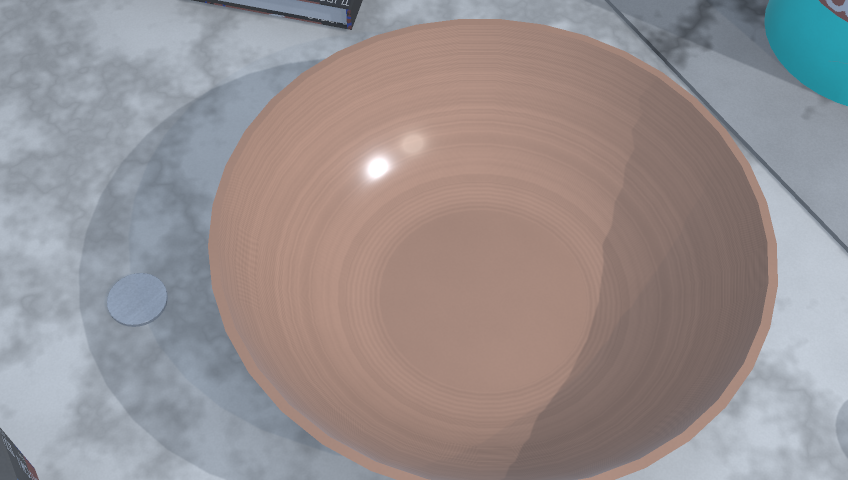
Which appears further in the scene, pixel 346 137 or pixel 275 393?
pixel 346 137

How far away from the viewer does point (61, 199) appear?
1.309ft

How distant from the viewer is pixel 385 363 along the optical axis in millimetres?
358

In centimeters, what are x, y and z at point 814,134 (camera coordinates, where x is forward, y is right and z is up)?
(42.0, 15.9, 4.3)

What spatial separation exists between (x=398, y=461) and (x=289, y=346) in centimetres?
5.6

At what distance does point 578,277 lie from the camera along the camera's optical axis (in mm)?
380

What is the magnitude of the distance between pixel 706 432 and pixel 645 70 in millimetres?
129

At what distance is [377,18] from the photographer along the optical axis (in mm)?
454

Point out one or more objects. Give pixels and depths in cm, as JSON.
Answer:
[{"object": "coin", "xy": [137, 299], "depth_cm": 37.4}]

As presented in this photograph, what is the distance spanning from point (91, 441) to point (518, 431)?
143mm

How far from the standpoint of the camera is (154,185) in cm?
40.3

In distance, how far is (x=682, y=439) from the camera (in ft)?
0.97

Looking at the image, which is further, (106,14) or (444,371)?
(106,14)

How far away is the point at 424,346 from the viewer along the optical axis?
363 millimetres

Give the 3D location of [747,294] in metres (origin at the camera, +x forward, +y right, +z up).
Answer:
(0.334, 0.104, -0.018)

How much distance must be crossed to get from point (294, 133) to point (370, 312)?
0.228 ft

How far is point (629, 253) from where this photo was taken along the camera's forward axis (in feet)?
1.24

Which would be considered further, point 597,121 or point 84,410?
point 597,121
